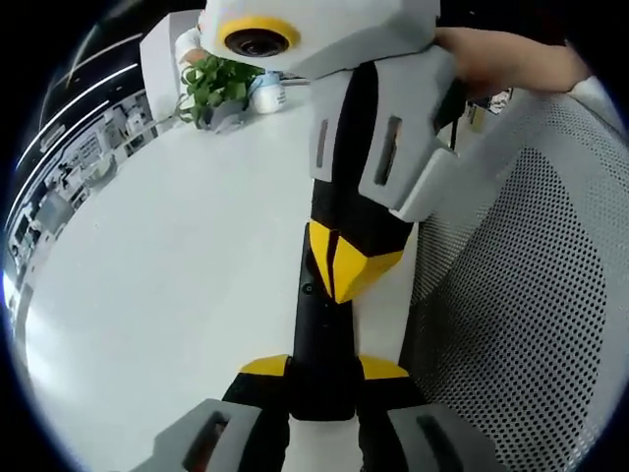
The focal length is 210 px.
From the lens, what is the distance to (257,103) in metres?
0.508

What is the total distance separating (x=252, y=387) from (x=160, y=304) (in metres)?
0.160

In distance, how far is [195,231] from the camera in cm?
22.0

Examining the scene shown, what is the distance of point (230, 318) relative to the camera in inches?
6.22

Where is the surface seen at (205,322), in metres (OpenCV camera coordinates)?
(-0.103, 0.067, 0.153)

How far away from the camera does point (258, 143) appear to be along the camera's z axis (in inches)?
14.39

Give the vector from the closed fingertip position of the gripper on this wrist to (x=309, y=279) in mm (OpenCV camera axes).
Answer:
(-8, -24, 35)

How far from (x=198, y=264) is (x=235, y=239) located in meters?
0.050

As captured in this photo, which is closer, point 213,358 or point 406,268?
point 213,358

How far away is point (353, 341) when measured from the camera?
111mm

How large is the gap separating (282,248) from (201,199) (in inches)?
6.41

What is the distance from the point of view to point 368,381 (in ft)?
0.264

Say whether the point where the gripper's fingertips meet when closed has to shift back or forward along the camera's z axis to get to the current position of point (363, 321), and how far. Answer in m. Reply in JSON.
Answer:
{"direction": "forward", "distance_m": 0.032}

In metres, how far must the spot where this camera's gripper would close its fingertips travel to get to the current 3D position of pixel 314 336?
0.013

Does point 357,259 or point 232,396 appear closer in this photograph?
point 232,396

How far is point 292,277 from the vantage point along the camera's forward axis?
18.3 cm

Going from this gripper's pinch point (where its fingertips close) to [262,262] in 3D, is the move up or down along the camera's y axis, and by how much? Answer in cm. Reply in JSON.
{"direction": "up", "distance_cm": 3.5}

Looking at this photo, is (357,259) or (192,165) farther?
(192,165)

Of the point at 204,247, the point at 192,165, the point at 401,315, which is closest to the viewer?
the point at 401,315

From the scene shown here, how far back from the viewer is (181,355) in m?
0.130

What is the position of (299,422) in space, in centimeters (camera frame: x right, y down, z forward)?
(-1.3, 9.9, 8.5)

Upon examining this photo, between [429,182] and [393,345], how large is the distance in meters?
0.130

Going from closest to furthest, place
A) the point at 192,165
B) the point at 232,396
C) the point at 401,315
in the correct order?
the point at 232,396
the point at 401,315
the point at 192,165

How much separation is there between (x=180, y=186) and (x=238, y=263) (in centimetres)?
22.1

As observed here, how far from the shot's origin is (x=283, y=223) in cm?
22.5

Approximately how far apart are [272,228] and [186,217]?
133 mm

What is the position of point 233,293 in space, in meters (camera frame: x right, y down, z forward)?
(-0.081, 0.043, 0.172)
